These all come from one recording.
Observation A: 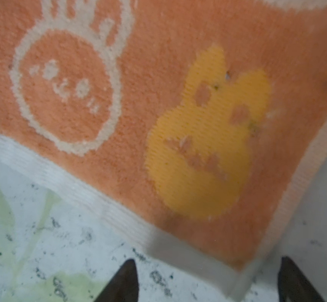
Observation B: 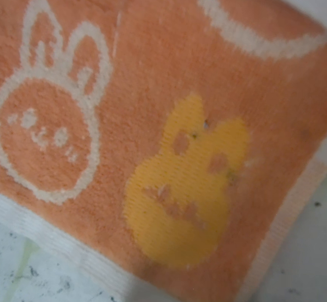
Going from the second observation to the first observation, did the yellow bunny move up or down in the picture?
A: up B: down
A
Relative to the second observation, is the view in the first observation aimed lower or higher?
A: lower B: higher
A
